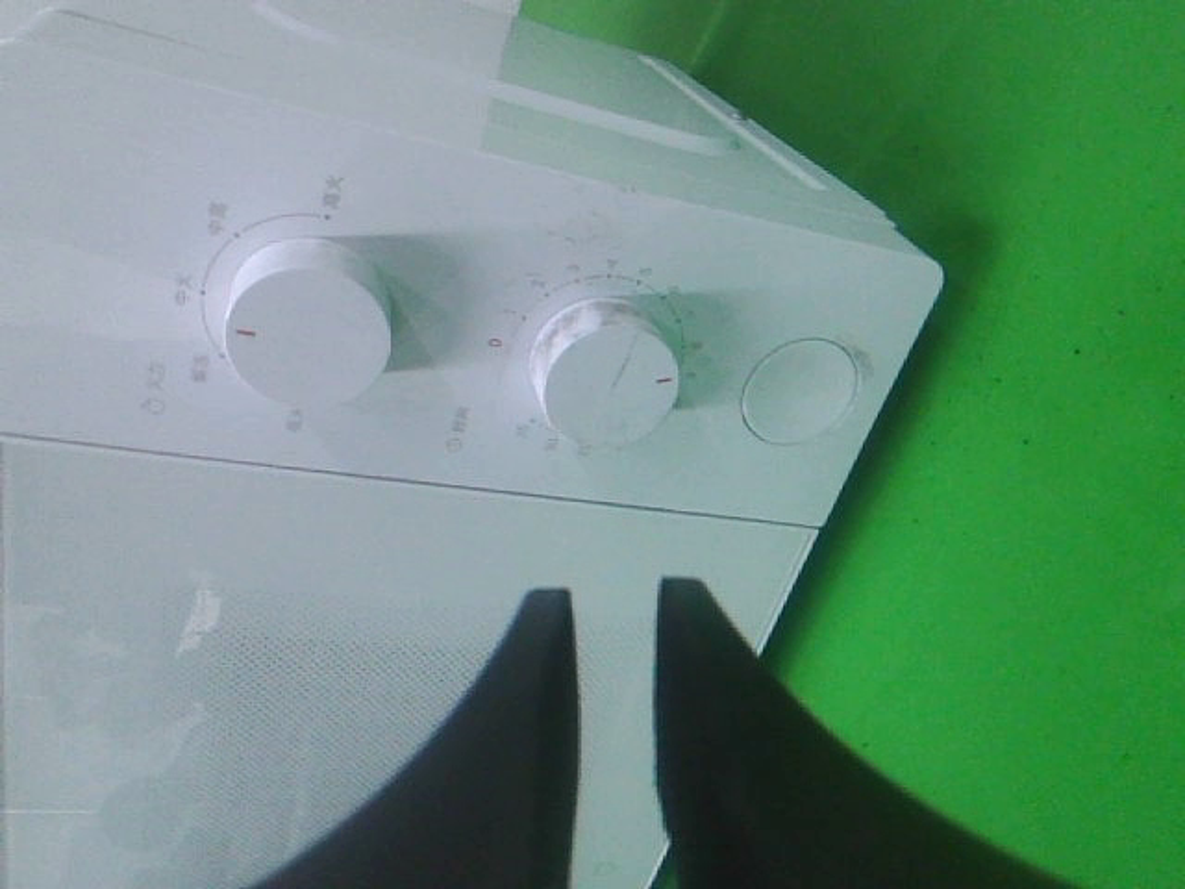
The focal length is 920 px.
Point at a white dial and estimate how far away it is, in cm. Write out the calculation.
Location: (310, 304)
Edge pixels: (308, 239), (308, 404)
Size in pixels = 404 - 239 = 165 px
Real size ~ 3.9 cm
Depth = focal length * real size / size in pixels = 920 * 3.9 / 165 = 21.7 cm
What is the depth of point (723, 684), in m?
0.090
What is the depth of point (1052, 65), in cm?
25.7
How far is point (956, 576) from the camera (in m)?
0.262
